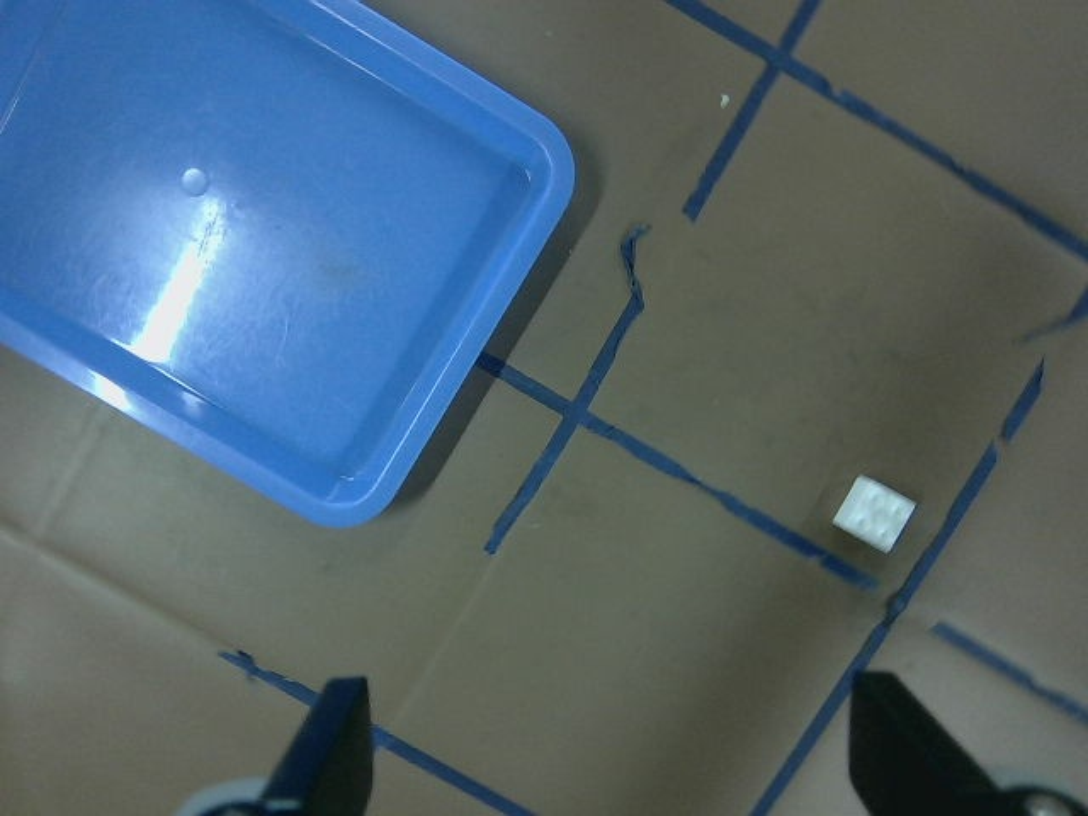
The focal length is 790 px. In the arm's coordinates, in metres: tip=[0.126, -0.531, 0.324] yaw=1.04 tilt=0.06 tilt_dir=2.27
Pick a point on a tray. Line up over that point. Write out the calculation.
Tray: pixel (277, 216)
Going straight down, the gripper lands at: (559, 482)
Offset right in the image ≈ -0.164 m
Offset up in the image ≈ 0.163 m
Image right, in the arm's axes = (cos(yaw), sin(yaw)) = (cos(1.04), sin(1.04)) = (0.506, 0.862)
Image up, in the arm's axes = (-sin(yaw), cos(yaw)) = (-0.862, 0.506)
Move = offset right * image right + offset up * image up = -0.164 * (0.506, 0.862) + 0.163 * (-0.862, 0.506) = (-0.223, -0.059) m
Goal = tip + move = (0.126, -0.531) + (-0.223, -0.059) = (-0.097, -0.590) m
Distance to move = sqrt((-0.223)^2 + (-0.059)^2) = 0.231 m
Lined up to begin with (within 0.02 m)? 0.231 >= 0.02, so no
